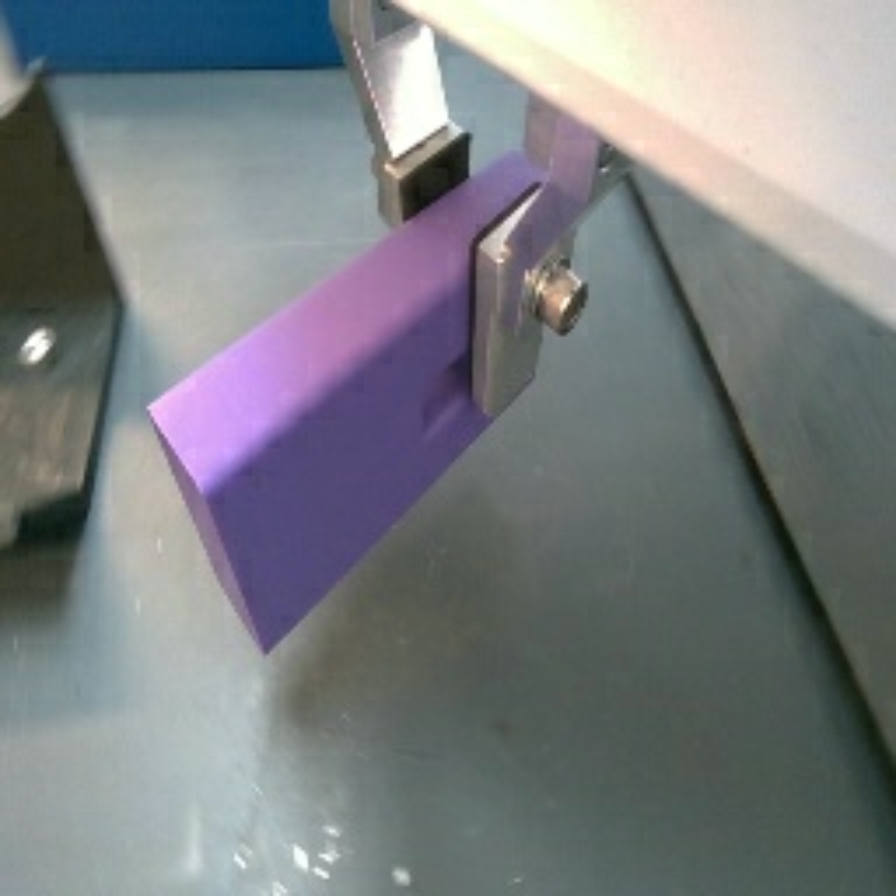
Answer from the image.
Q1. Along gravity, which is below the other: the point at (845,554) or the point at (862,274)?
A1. point at (845,554)

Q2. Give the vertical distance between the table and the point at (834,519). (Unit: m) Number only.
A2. 0.019

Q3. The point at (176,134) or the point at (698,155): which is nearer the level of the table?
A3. point at (176,134)

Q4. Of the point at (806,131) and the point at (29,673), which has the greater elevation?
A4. point at (806,131)

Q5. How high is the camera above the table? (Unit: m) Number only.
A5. 0.171

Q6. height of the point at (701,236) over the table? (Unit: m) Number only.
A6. 0.019

